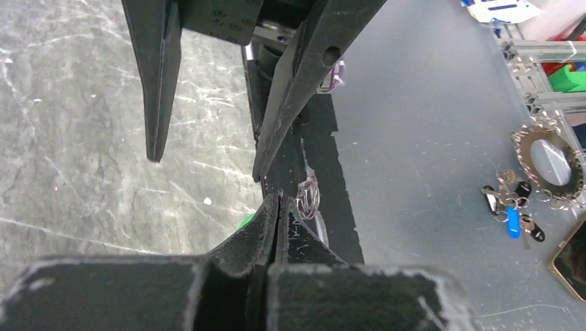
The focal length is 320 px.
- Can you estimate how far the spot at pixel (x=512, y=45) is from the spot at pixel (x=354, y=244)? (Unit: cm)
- Somewhere around 51.7 cm.
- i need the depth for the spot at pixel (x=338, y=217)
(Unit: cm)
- About 43.9 cm.
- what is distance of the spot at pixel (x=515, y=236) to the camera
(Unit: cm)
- Estimated at 48.2 cm.
